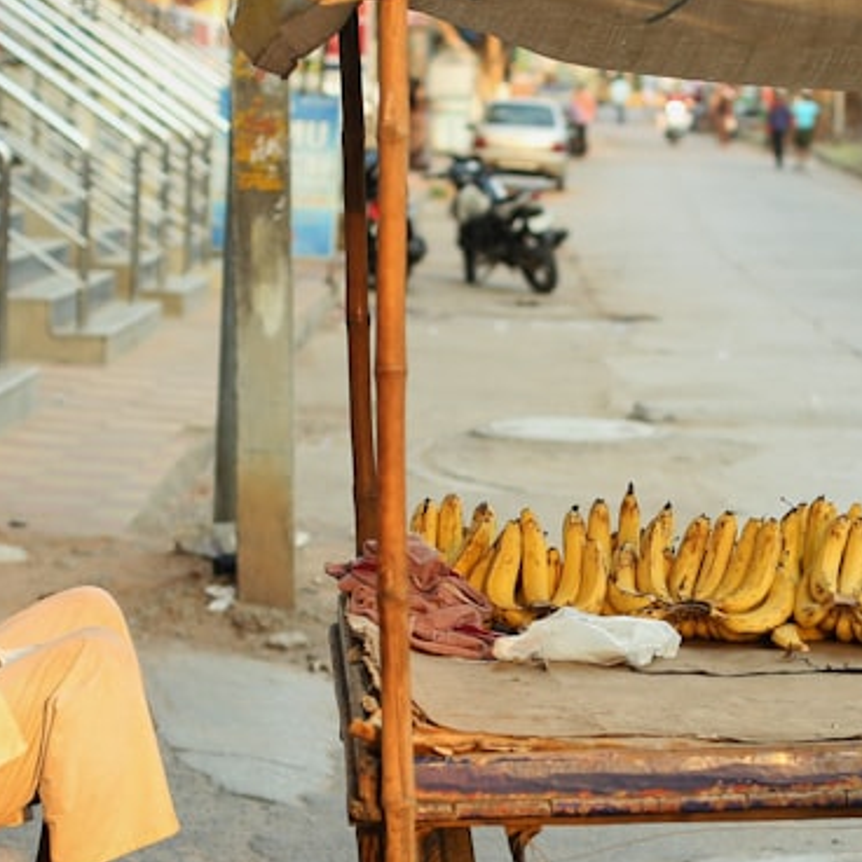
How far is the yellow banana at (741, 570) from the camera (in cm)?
494.9
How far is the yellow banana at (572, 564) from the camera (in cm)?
503.9
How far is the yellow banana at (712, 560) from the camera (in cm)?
504.7
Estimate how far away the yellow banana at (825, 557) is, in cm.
497.3
